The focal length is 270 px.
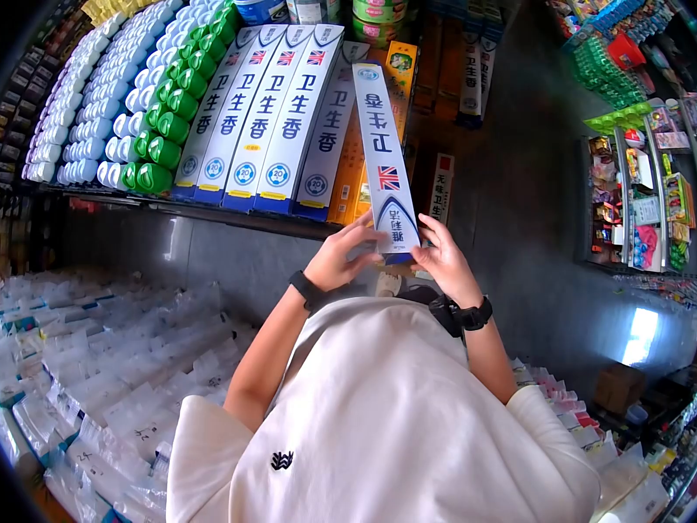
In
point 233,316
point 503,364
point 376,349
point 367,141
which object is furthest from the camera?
point 233,316

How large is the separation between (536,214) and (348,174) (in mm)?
1479

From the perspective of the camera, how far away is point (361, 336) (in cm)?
31.8

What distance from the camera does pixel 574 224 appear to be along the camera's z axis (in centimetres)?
129.0

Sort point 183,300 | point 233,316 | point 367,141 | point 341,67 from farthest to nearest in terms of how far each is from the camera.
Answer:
1. point 233,316
2. point 183,300
3. point 341,67
4. point 367,141

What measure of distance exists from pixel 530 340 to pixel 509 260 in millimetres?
572

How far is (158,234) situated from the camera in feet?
4.916

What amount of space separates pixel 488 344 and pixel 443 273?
5.09 inches

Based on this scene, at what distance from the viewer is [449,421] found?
7.26 inches

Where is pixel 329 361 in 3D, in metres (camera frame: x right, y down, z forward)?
(-0.021, 0.107, 0.272)

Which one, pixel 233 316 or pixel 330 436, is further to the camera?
pixel 233 316

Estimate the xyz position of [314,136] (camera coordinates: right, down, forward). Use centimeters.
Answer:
(-7.7, -27.2, 53.6)

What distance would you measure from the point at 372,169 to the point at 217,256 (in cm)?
128.5

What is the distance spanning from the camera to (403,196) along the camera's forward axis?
16.31 inches

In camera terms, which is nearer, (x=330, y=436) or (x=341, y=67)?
(x=330, y=436)

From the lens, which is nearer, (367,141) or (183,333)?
(367,141)

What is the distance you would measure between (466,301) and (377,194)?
20.9 centimetres

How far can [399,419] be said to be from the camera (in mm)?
188

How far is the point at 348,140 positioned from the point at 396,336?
435mm

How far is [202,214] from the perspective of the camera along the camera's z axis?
72.7cm

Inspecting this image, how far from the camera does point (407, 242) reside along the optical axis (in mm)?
393

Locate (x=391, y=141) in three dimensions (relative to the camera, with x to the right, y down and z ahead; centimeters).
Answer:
(7.6, -21.8, 44.6)

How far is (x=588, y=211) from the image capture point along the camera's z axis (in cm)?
118.9
